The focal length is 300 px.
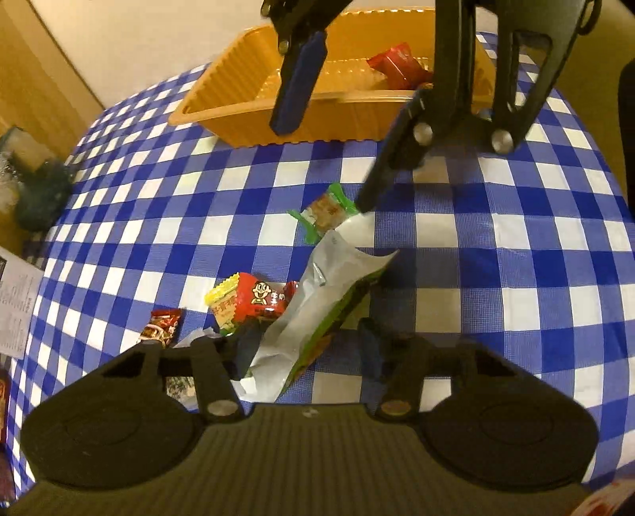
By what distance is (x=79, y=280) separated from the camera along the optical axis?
0.257 metres

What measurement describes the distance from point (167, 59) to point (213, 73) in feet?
0.913

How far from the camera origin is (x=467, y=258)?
0.170m

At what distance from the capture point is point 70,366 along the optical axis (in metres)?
0.209

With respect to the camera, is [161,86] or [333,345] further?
[161,86]

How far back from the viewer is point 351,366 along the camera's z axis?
0.161 m

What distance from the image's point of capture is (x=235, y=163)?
0.267 meters

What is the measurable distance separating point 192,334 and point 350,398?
10.4 centimetres

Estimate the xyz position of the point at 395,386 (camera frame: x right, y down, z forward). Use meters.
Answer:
(0.022, 0.035, 0.069)

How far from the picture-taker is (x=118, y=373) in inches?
2.77

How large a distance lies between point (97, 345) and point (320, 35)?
291 millimetres

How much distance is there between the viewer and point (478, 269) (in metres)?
0.165

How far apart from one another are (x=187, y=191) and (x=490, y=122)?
262 millimetres

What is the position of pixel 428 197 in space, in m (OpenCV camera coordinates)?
(0.085, -0.038, 0.198)

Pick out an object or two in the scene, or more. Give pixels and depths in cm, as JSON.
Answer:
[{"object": "green-wrapped candy", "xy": [324, 210], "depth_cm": 19.9}, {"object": "checked worktop", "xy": [516, 246], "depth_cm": 16.3}, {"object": "crinkled silver-green pouch", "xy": [318, 306], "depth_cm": 16.8}]

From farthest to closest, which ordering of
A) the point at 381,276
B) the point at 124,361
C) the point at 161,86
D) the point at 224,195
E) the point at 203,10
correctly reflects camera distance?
the point at 161,86, the point at 203,10, the point at 224,195, the point at 381,276, the point at 124,361

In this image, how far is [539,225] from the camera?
0.164 meters

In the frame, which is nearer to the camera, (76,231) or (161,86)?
(76,231)
